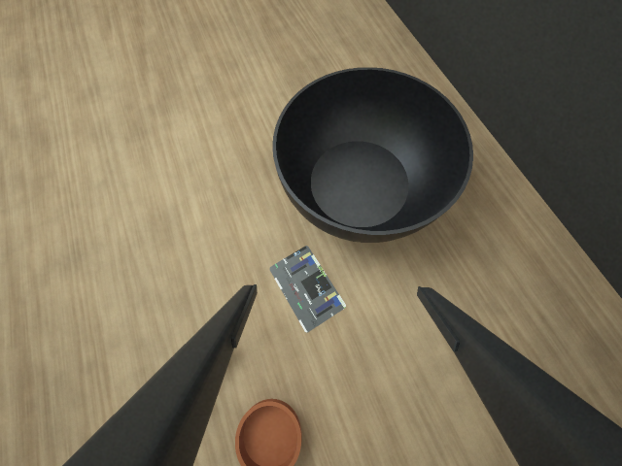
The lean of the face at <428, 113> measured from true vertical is 8°.
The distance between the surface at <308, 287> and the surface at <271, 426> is 0.140 meters.
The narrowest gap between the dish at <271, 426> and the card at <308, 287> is 0.069 meters.
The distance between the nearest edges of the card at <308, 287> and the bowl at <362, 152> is 0.035 meters.
